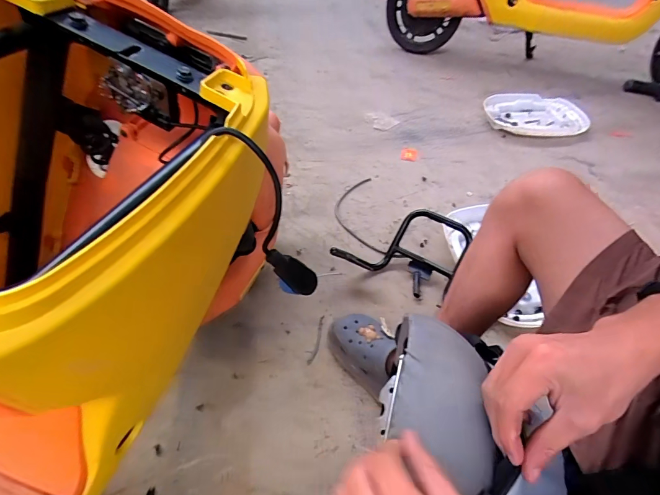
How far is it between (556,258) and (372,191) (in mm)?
654

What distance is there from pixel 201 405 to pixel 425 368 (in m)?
0.509

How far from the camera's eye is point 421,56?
1.826 meters

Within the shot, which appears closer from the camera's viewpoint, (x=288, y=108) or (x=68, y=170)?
(x=68, y=170)

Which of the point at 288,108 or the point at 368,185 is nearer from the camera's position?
the point at 368,185

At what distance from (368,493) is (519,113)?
4.998ft

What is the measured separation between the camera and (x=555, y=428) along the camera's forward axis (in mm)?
263

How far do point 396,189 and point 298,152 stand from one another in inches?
14.34

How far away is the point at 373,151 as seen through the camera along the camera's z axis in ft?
4.031

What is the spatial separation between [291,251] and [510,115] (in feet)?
3.495

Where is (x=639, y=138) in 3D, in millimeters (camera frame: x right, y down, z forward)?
(1086, -384, 1241)

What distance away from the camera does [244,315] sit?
0.794 m

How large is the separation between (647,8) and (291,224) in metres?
1.553

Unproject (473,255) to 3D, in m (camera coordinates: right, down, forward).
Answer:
(0.223, 0.013, 0.549)

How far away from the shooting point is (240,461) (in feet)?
1.987

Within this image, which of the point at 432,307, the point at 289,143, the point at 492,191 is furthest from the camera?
the point at 289,143

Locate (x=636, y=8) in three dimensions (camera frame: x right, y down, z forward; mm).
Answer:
(1153, -896, 1328)

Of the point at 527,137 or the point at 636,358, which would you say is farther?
the point at 527,137

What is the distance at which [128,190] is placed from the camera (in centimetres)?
46.4

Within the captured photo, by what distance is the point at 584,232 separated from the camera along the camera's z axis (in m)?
0.464

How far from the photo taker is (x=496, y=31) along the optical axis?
6.782ft

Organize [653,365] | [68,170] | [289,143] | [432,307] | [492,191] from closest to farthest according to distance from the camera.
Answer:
[653,365] < [68,170] < [432,307] < [492,191] < [289,143]

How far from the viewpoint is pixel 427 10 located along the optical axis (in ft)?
5.555
